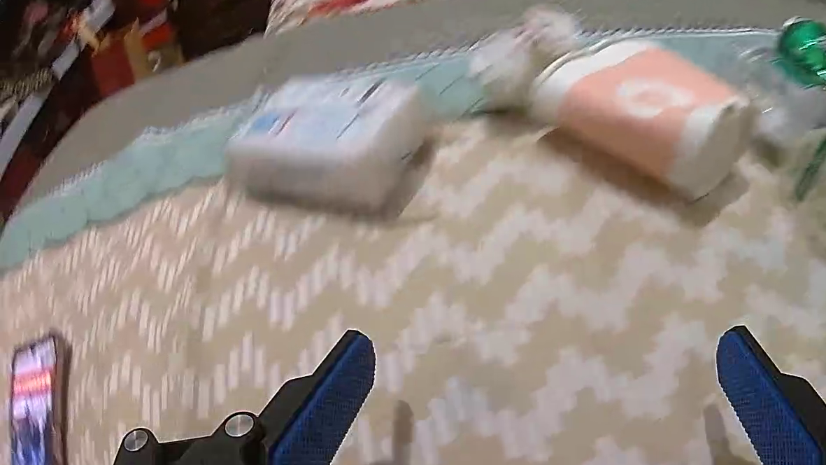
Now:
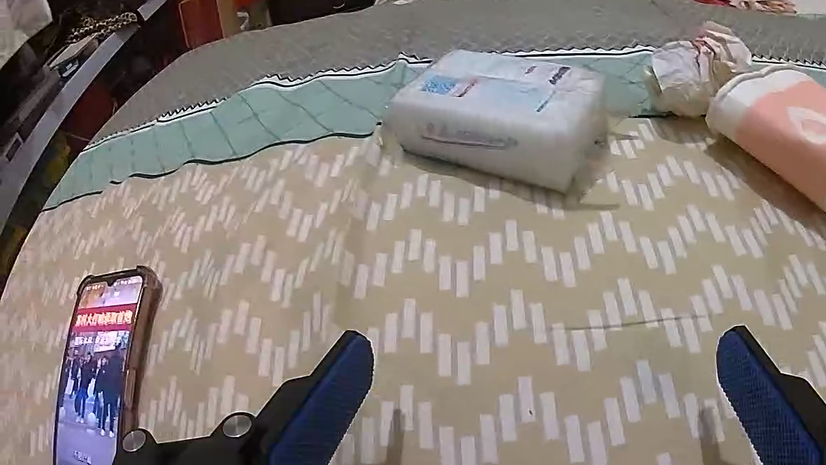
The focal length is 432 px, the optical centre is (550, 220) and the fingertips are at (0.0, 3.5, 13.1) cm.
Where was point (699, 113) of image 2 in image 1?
[525, 103]
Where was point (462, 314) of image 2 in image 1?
[288, 345]
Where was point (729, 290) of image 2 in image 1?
[552, 292]
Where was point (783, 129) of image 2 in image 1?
[608, 107]
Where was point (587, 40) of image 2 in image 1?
[434, 45]
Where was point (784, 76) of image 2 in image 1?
[619, 49]
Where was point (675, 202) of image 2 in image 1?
[496, 204]
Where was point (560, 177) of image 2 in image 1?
[371, 197]
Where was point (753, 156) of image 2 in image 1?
[585, 140]
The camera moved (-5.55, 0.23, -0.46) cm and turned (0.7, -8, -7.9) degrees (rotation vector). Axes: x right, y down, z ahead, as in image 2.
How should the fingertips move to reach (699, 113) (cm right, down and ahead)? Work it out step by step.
In image 1: (525, 103)
Lens distortion: too large to triangulate
Estimated depth ≈ 22.2 cm
Right of the camera ≈ 8.1 cm
Down from the camera ≈ -5.9 cm
Offset = (right, down, depth) - fingertips = (8.1, -5.9, 22.2) - (0.0, 3.5, 13.1) = (8.1, -9.4, 9.1) cm
Between the fingers? no
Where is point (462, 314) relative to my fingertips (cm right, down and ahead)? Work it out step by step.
In image 1: (288, 345)
Lens distortion: too large to triangulate
Estimated depth ≈ 16.2 cm
Right of the camera = (x - centre x) × depth / focal length = (462 - 550) × 16.2 / 432 = -3.3 cm
Down from the camera = (y - centre y) × depth / focal length = (314 - 220) × 16.2 / 432 = 3.5 cm
Offset = (right, down, depth) - fingertips = (-3.3, 3.5, 16.2) - (0.0, 3.5, 13.1) = (-3.3, 0.0, 3.1) cm
Between the fingers? no
